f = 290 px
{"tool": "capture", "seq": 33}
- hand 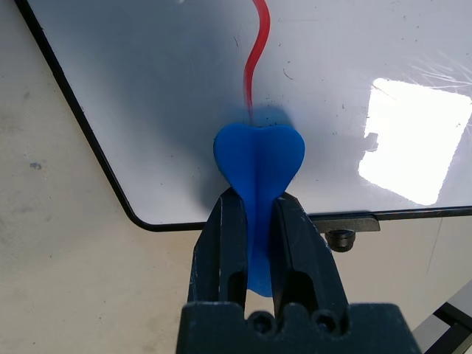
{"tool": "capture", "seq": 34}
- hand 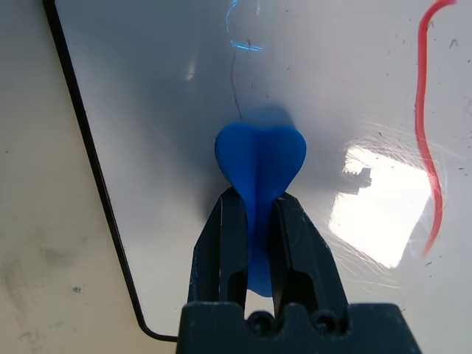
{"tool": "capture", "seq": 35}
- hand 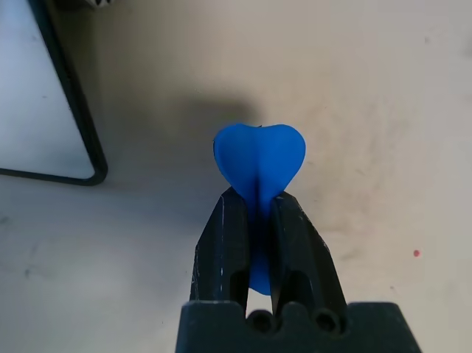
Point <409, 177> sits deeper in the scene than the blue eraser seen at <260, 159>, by 0.046 m.
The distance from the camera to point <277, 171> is 0.112 m.
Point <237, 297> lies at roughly 0.077 m from the camera.
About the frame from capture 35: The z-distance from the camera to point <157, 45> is 0.150 m.
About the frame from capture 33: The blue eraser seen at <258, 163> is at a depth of 0.109 m.
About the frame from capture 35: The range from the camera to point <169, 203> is 0.160 m.
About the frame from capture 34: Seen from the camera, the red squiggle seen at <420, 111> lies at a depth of 0.121 m.
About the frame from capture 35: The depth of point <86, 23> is 0.153 m.
